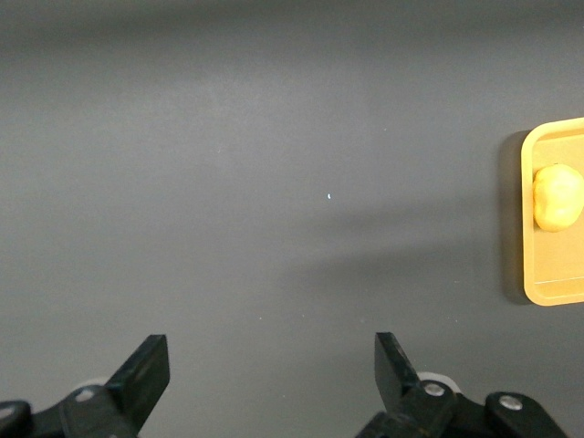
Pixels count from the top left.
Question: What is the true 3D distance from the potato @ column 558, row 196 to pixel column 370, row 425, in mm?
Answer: 499

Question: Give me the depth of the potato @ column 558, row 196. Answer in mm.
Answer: 454

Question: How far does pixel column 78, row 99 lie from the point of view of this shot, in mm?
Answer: 493

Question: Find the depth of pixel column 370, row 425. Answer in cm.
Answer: 8.4

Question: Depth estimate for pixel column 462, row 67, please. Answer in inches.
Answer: 18.7

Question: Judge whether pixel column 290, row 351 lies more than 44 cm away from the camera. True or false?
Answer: True

